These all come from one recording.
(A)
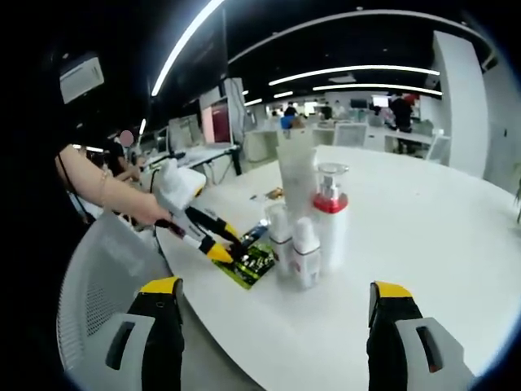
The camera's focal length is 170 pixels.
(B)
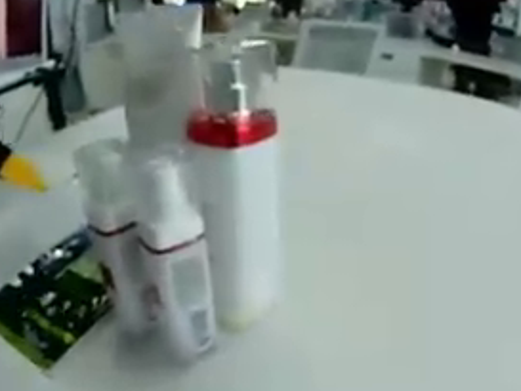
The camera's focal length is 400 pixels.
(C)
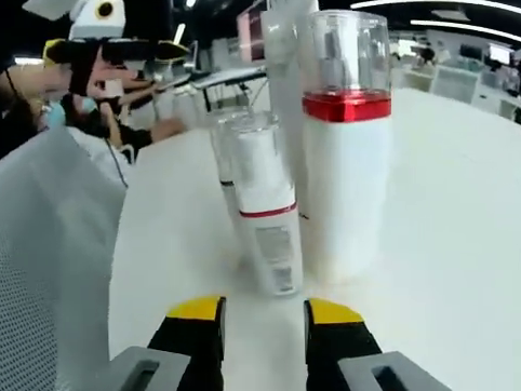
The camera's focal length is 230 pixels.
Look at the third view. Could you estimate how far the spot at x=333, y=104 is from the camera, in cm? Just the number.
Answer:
8.9
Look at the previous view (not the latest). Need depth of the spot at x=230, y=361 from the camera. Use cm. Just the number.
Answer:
21.8
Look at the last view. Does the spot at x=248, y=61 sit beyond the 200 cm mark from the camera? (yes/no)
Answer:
no
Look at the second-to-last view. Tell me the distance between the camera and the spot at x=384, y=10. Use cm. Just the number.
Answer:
349.1
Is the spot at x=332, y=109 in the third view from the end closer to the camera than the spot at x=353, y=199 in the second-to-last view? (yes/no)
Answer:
no
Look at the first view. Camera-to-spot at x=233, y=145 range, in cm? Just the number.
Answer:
73.8
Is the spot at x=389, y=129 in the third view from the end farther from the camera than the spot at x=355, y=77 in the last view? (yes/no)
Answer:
yes
